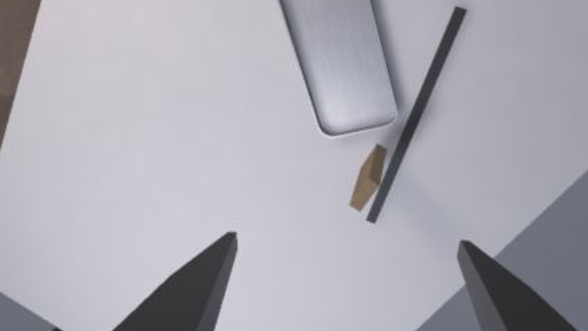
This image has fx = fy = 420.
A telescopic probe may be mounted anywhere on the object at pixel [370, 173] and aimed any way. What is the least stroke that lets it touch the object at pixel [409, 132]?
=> around 9 millimeters
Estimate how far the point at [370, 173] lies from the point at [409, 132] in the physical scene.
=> around 85 millimeters
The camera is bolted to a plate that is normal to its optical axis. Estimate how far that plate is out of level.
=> around 30 deg
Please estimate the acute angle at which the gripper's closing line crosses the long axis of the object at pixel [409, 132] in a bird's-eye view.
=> around 75 deg
